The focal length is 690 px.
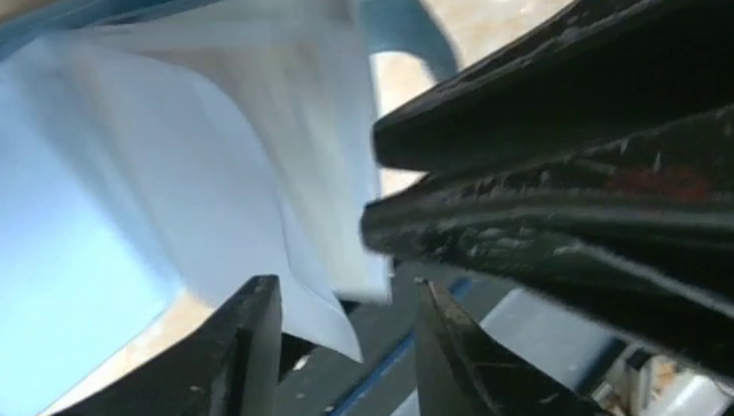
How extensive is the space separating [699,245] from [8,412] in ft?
0.570

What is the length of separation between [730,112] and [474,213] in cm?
3.7

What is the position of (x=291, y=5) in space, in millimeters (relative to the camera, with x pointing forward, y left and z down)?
(144, 16, -42)

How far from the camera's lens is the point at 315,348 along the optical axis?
303 mm

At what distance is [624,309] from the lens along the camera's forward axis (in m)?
0.120

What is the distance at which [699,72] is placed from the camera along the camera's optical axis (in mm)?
100

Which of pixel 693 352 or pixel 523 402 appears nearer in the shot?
pixel 523 402

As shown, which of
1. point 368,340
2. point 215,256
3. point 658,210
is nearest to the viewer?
point 658,210

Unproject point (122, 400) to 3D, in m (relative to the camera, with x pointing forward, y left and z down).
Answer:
(0.081, 0.029, 0.023)

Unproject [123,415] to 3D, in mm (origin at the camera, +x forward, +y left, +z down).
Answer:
(76, 27, 23)

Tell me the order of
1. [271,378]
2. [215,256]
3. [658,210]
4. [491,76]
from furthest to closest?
1. [215,256]
2. [271,378]
3. [491,76]
4. [658,210]

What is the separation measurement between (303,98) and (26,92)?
56 mm

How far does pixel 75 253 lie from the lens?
0.167 metres

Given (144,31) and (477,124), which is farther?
(144,31)

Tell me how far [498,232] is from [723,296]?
3.3cm

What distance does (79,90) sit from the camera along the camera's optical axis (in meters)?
0.144

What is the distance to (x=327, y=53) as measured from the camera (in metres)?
0.144

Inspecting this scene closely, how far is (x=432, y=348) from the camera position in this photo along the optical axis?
114mm

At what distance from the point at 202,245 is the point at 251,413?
7.9 centimetres

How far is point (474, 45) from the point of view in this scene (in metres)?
0.249

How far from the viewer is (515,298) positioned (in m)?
0.420

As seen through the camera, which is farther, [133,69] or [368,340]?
[368,340]
